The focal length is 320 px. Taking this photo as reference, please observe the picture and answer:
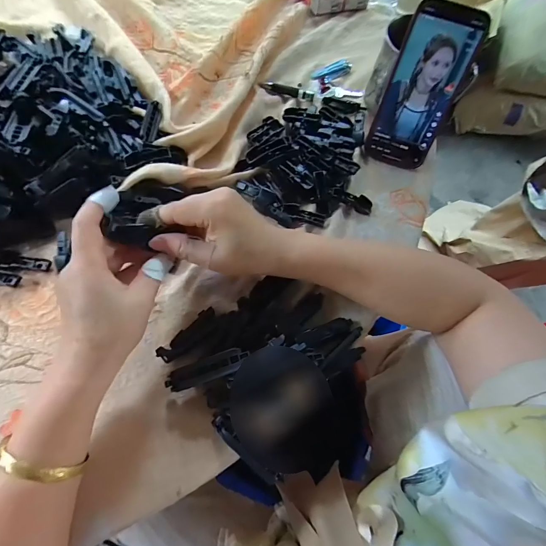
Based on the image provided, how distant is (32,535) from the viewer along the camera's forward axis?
214 mm

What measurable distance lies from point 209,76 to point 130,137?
14.7 cm

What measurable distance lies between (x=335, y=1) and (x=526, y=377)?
23.53 inches

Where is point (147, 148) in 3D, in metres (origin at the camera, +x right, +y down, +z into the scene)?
(-0.141, -0.139, 0.363)

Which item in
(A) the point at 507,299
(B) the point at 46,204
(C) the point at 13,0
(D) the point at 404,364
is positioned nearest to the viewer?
(A) the point at 507,299

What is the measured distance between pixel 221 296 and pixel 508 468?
0.256 meters

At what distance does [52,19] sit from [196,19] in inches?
8.30

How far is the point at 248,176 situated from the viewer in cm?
37.7

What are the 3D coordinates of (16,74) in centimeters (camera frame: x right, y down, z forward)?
(-30.1, -23.3, 38.1)

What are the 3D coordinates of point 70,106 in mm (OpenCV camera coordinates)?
(-223, -183, 357)

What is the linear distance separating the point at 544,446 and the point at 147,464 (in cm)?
28.7

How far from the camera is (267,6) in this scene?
50.1 centimetres

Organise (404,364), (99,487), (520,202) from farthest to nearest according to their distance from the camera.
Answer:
(520,202), (404,364), (99,487)

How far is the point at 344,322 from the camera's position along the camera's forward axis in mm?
318

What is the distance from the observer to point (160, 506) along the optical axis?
26.3 cm

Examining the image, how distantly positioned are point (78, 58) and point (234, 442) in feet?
1.607

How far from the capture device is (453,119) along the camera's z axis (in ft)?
5.232

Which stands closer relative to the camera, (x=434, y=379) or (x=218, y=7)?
(x=434, y=379)

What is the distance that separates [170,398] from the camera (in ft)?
0.952

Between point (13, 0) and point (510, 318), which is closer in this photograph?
point (510, 318)

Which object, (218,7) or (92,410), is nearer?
(92,410)

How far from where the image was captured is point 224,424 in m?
0.273

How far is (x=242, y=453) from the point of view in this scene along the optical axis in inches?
10.52
